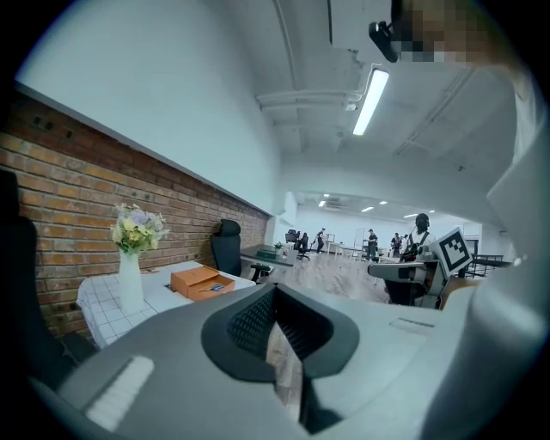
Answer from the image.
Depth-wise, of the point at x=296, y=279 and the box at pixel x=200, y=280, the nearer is the box at pixel x=200, y=280.
